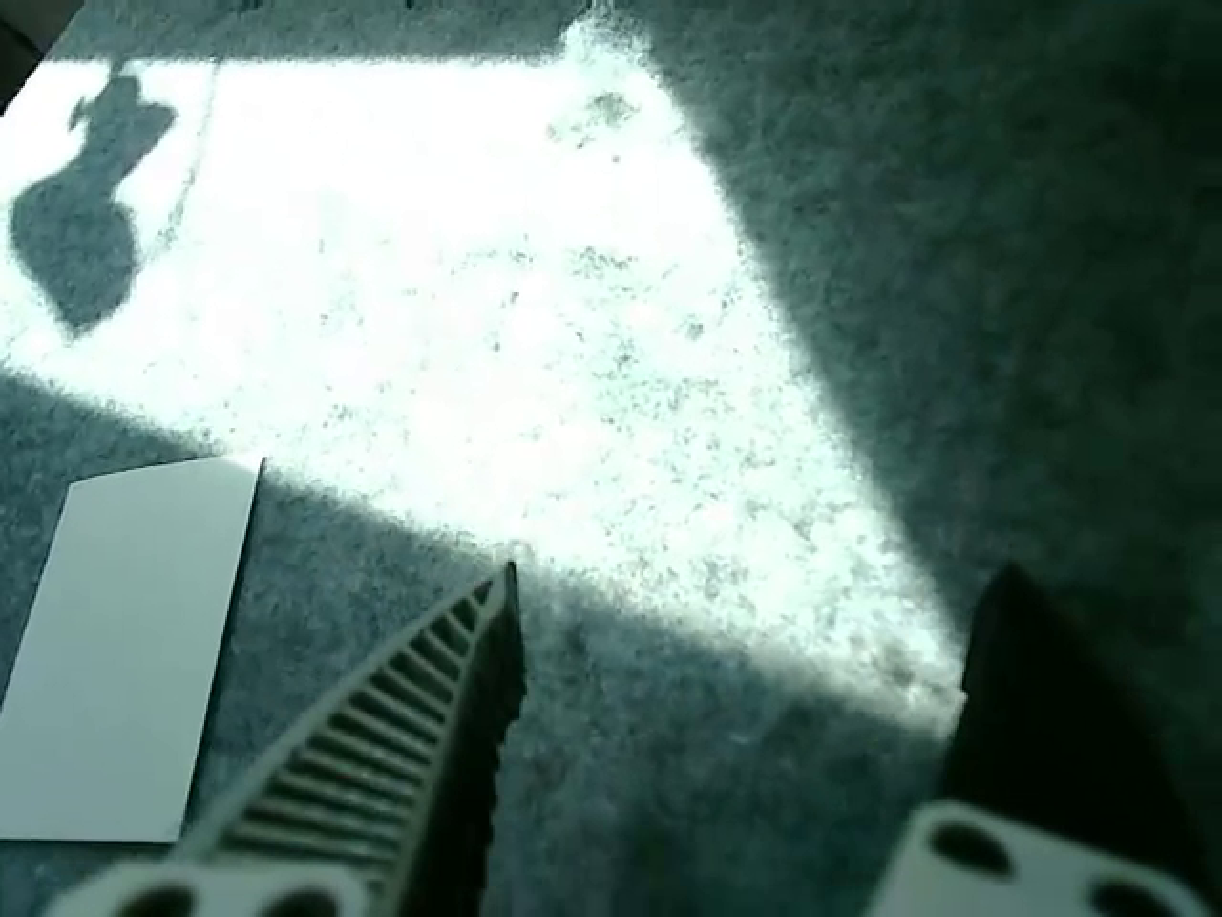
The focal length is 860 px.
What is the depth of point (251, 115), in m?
0.285
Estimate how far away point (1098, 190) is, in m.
0.165
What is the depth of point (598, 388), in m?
0.186
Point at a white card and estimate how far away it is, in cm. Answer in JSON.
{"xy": [125, 648], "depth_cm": 20.3}
